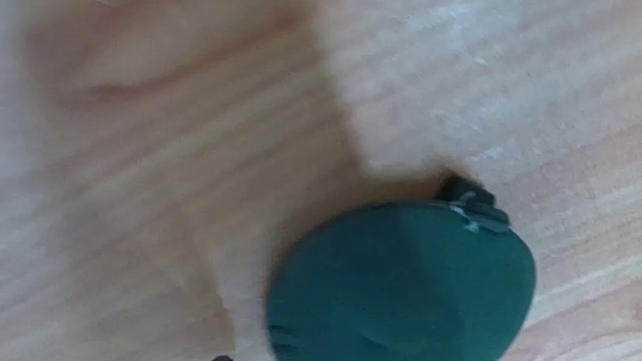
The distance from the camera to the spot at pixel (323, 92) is 0.13 meters.
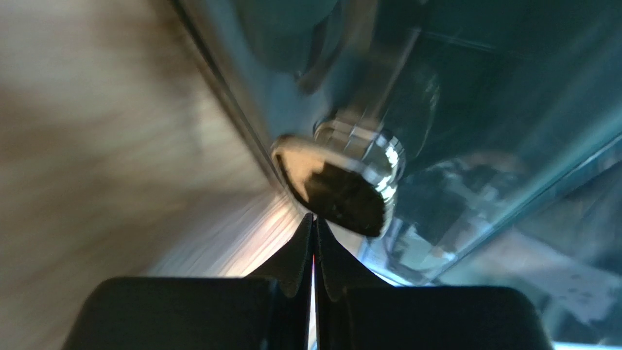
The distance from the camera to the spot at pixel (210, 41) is 0.08 meters.
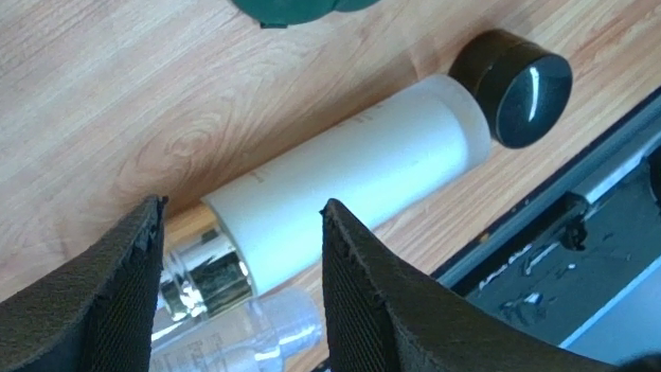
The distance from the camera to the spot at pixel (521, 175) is 0.39 meters.
